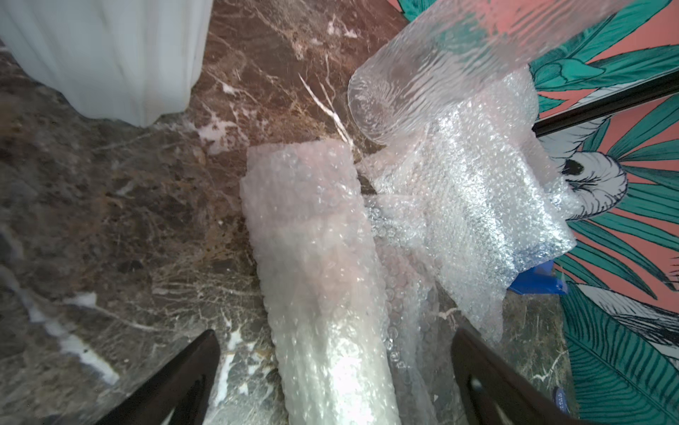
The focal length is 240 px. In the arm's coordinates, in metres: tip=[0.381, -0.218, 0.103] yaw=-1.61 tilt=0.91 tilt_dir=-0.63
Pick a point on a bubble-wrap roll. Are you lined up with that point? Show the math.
Bubble-wrap roll: at (321, 282)
Going straight down, the gripper lands at: (271, 316)
Gap right in the image: about 0.014 m
Gap up in the image: about 0.020 m
Image right, in the arm's axes = (cos(yaw), sin(yaw)) = (cos(-1.61), sin(-1.61)) = (-0.039, -0.999)
Image up, in the arm's axes = (-sin(yaw), cos(yaw)) = (0.999, -0.039)
Move = gap right * image right + gap up * image up = 0.014 * (-0.039, -0.999) + 0.020 * (0.999, -0.039) = (0.019, -0.015) m
New position = tip + move = (0.381, -0.218) + (0.019, -0.015) = (0.400, -0.233) m
Distance to move = sqrt(0.019^2 + (-0.015)^2) = 0.024 m
Lined up (within 0.02 m)? 0.024 >= 0.02, so no
